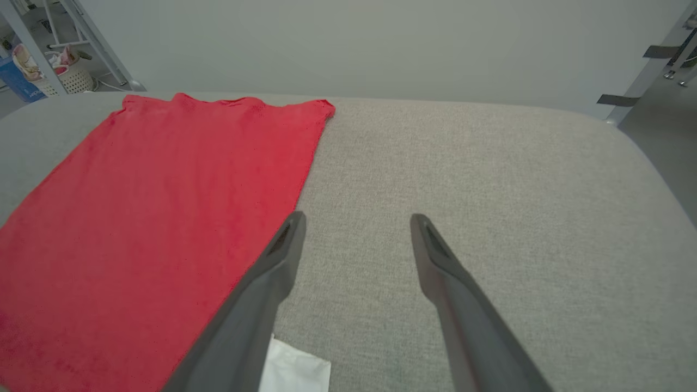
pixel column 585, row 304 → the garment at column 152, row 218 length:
39 centimetres.
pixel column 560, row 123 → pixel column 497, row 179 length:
16 centimetres.
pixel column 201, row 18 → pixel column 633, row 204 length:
77 centimetres.
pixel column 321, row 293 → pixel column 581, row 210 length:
25 centimetres.
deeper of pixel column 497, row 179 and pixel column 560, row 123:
Pixel column 560, row 123.
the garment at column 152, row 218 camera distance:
27 centimetres.
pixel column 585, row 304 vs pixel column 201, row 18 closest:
Pixel column 585, row 304.
